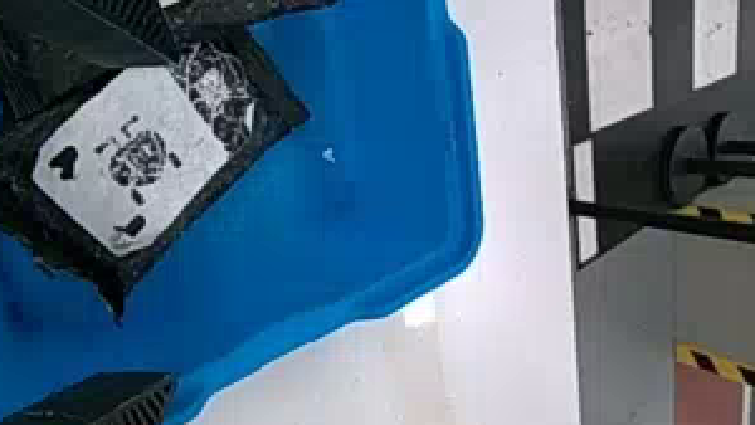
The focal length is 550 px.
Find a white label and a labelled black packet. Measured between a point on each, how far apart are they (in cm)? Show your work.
White label: pixel (137, 152), depth ≈ 21.0 cm
Labelled black packet: pixel (91, 177), depth ≈ 20.0 cm
Difference in the image plane ≈ 1.6 cm
Depth difference = 21.0 − 20.0 = 1.0 cm
Total distance = √(difference in the image plane² + depth difference²) = √(1.6² + 1.0²) = 1.9 cm
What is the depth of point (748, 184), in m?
2.31
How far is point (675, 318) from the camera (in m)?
2.38
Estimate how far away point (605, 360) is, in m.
2.10
